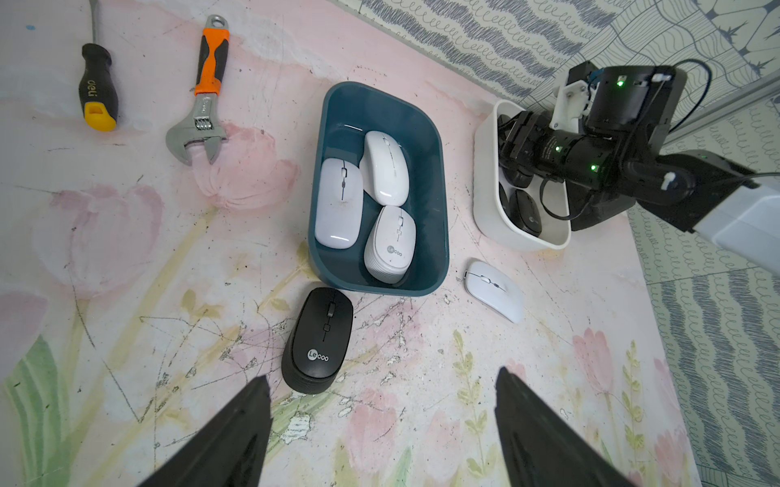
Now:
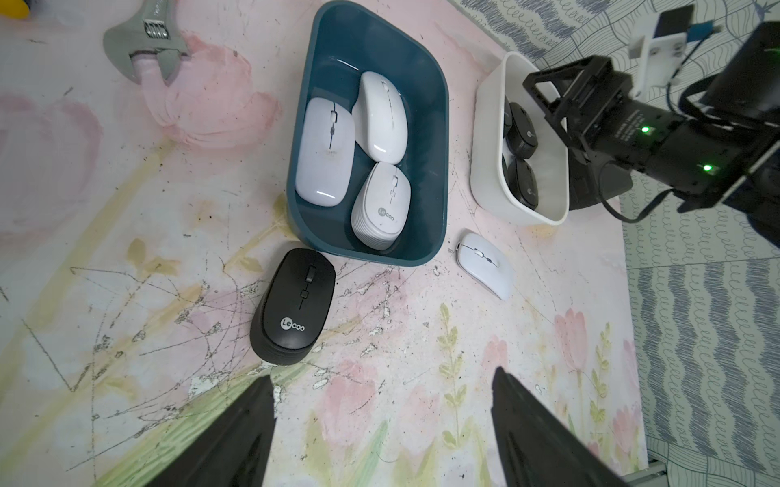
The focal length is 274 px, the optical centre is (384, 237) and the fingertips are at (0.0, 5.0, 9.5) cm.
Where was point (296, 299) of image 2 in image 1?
[320, 332]
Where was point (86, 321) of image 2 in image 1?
[150, 361]
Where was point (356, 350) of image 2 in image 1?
[376, 379]
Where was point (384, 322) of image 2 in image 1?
[400, 350]
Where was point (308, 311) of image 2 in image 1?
[331, 343]
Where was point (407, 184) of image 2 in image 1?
[412, 222]
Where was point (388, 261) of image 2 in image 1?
[400, 293]
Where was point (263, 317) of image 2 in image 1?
[292, 350]
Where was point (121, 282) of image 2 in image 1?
[177, 327]
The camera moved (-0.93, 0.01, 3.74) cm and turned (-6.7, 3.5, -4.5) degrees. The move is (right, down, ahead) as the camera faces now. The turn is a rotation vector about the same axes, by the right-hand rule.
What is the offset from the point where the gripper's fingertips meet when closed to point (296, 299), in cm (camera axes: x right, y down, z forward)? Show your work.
Same point in image 1: (320, 332)
Lens distortion: small
With the camera's turn undone = (320, 332) rotated by (6.7, -3.5, 4.5) degrees = (298, 293)
Parallax in y = 293 - 299 = -6 px, too small to triangulate
Estimated depth ≈ 23.8 cm
Right of the camera ≈ -7.6 cm
Down from the camera ≈ 5.1 cm
From the fingertips = (right, down, depth) - fingertips = (-7.6, 5.1, 23.8) - (0.0, 5.0, 9.5) = (-7.6, 0.1, 14.3) cm
Would the fingertips close on that exact spot? no
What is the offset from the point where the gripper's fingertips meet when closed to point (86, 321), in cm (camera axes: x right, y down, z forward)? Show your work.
Same point in image 1: (150, 361)
Lens distortion: small
With the camera's turn undone = (150, 361) rotated by (6.7, -3.5, 4.5) degrees = (122, 311)
Parallax in x = 122 - 86 = 36 px
Pixels from centre = 122 - 384 = -262 px
Depth = (focal length × move right - pixels from centre × move ahead) / parallax = (274 × (-0.93) - (-262) × 3.74) / 36 = (-254.82 - (-979.88)) / 36 = 725.06 / 36 = 20.1 cm
Right of the camera ≈ -22.0 cm
Down from the camera ≈ 5.9 cm
From the fingertips = (right, down, depth) - fingertips = (-22.0, 5.9, 20.1) - (0.0, 5.0, 9.5) = (-22.0, 0.9, 10.6) cm
Would the fingertips close on that exact spot? no
